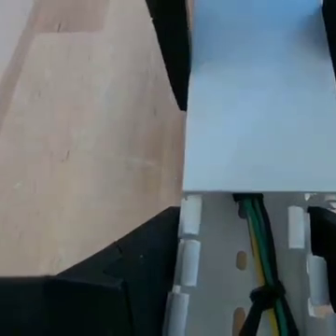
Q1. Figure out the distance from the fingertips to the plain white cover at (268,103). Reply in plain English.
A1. It's 4.5cm.

